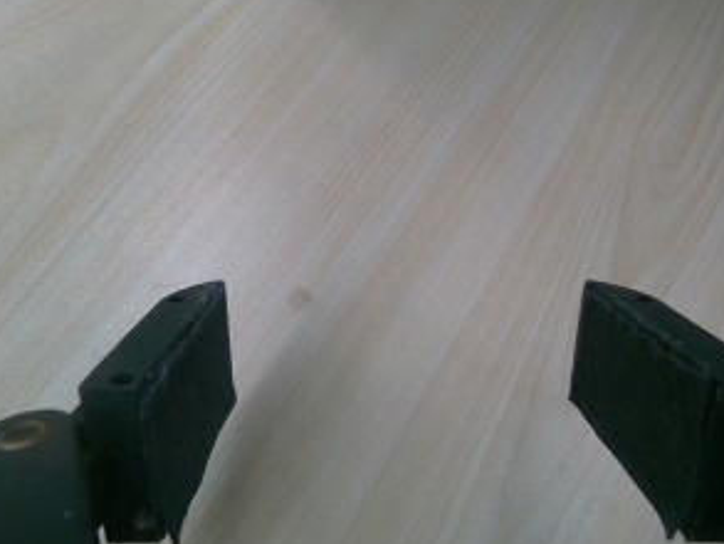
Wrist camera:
**How far back from the lens is pixel 216,401 (cm)? Leave out the unit.**
9.4

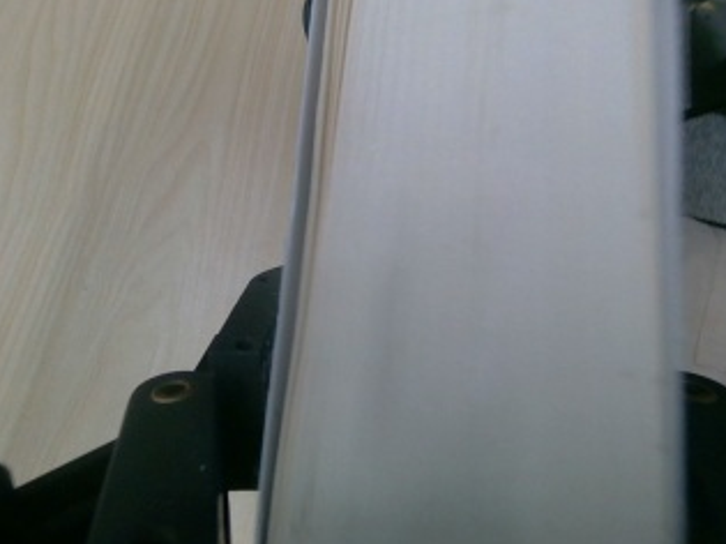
**How far back from the lens is pixel 217,164 (cm)? Leave out the unit.**
31.7

